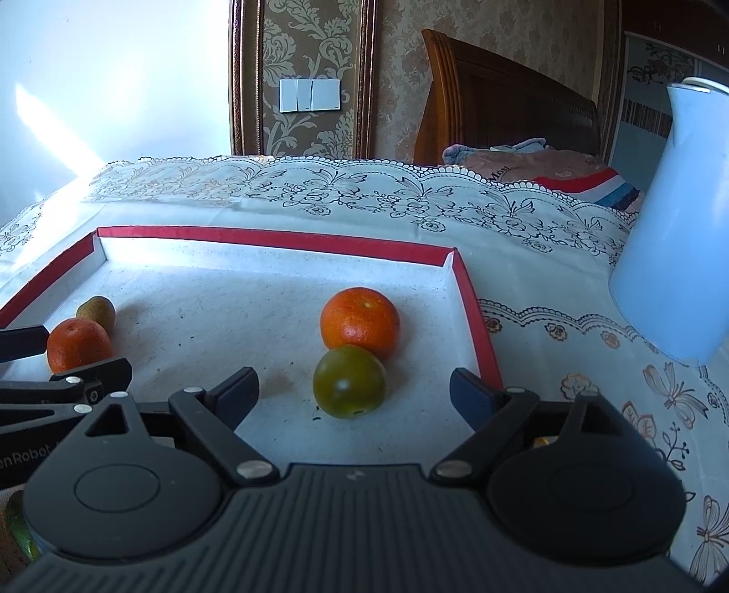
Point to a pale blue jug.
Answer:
(679, 256)

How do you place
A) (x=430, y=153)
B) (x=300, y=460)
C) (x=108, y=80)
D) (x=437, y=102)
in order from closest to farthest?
(x=300, y=460) < (x=108, y=80) < (x=437, y=102) < (x=430, y=153)

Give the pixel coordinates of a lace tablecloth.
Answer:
(570, 347)

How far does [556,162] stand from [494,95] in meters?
0.365

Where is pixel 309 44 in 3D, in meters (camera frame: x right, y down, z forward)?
(-0.115, -0.625, 0.704)

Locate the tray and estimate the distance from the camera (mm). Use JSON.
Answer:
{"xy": [474, 319], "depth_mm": 177}

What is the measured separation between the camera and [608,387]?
16.8cm

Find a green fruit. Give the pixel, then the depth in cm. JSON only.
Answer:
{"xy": [350, 382], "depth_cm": 14.1}

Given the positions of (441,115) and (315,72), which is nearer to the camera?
(315,72)

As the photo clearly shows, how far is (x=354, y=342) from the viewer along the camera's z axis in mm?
169

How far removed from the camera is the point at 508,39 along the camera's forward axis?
1089 mm

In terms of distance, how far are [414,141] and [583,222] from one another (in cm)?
82.8

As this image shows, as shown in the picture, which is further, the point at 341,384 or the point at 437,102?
the point at 437,102

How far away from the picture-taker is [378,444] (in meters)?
0.145

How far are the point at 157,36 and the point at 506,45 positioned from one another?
53.49 inches

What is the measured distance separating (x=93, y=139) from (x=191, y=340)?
0.788 m

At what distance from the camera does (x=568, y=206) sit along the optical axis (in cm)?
43.2

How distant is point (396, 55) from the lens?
89.5 centimetres

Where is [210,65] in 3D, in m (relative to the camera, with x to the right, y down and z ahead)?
(-0.340, -0.530, 0.628)

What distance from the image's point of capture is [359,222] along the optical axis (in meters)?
0.339

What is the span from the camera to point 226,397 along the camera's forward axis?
10.1 cm
